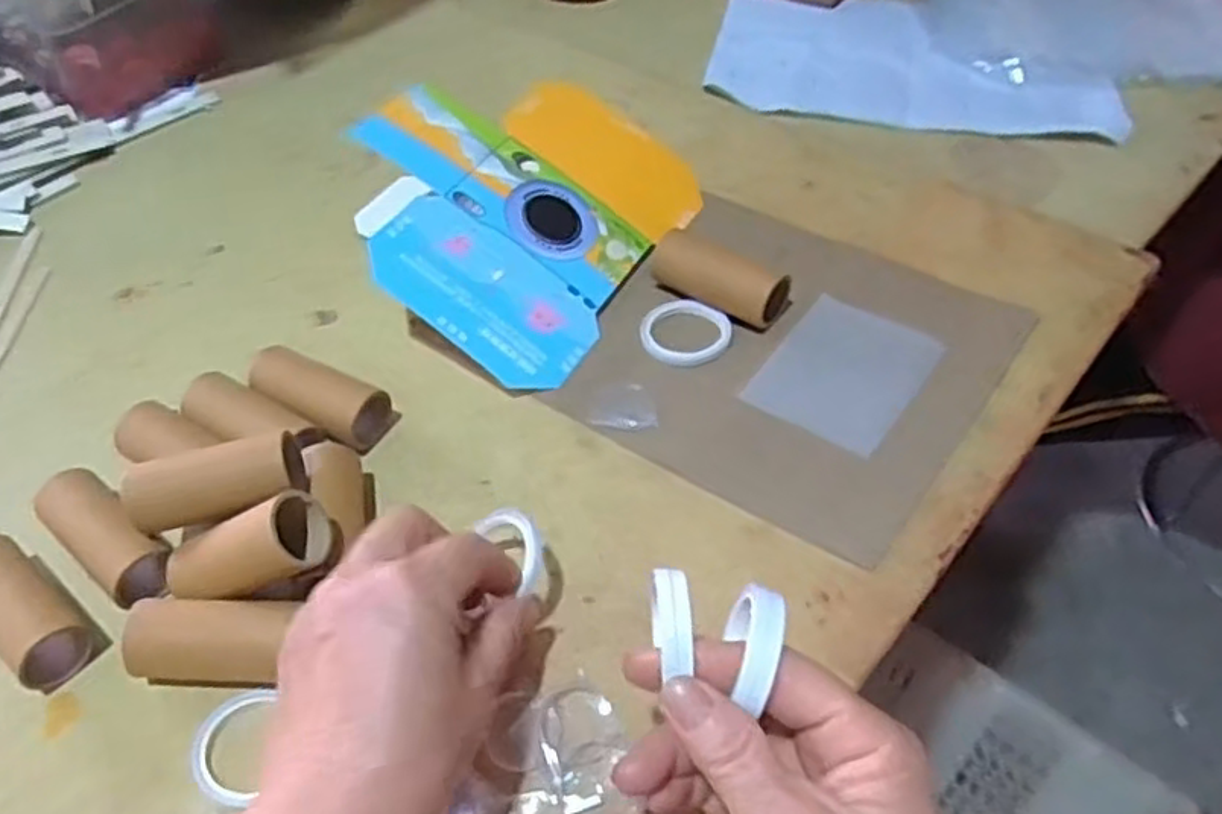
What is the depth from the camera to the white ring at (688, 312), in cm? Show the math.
Edges: (638, 333), (733, 333)
Physical span across the line of sight ≈ 5.2 cm
Span in pixels = 733 − 638 = 95 px
Focal length ≈ 920 px
Distance = focal length × physical span ÷ span in pixels = 920 × 5.2 ÷ 95 = 50.4 cm
